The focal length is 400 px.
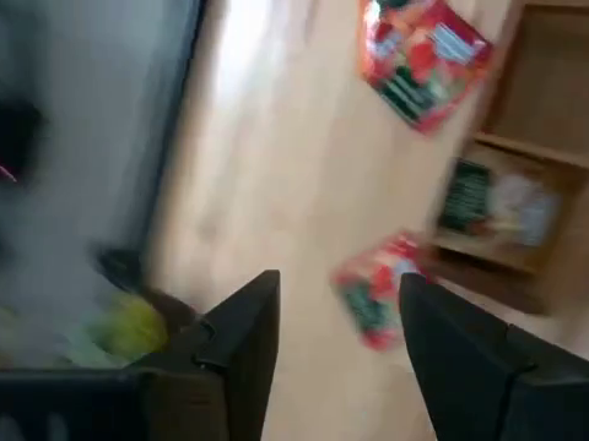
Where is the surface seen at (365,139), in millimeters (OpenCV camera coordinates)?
(57, -66, 321)

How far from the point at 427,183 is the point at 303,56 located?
164mm

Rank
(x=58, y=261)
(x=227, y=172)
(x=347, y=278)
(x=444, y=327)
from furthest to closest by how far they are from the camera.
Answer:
(x=58, y=261), (x=227, y=172), (x=347, y=278), (x=444, y=327)

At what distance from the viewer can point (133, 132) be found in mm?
471

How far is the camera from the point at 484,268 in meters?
0.23

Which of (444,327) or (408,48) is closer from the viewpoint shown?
(444,327)

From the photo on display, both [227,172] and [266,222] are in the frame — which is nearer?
[266,222]

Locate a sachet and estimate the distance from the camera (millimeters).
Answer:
(376,294), 304 millimeters

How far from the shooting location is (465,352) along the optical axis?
7.0 cm

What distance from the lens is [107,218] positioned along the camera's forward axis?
49.2 centimetres

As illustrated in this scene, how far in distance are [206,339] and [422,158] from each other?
0.26 m

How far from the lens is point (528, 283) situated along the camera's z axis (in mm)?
218

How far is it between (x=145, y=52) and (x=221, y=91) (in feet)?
0.39

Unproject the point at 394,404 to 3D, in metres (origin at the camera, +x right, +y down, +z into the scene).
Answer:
(0.076, 0.140, 0.296)

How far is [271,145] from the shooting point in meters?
0.37

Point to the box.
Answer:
(554, 146)

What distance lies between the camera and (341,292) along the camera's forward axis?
320 millimetres

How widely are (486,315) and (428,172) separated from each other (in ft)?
0.75

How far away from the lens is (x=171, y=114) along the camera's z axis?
444 millimetres
